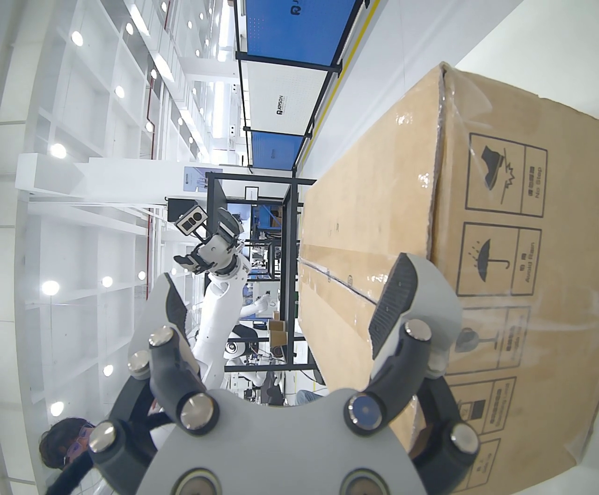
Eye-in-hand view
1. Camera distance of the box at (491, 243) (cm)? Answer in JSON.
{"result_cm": 9.4}
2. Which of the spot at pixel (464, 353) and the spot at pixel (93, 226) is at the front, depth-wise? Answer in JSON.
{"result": "spot at pixel (464, 353)"}
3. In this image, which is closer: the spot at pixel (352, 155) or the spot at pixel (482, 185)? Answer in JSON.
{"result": "spot at pixel (482, 185)"}
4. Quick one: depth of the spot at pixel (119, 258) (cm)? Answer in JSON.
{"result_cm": 397.3}
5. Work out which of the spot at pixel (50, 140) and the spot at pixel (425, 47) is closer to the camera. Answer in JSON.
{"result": "spot at pixel (425, 47)"}
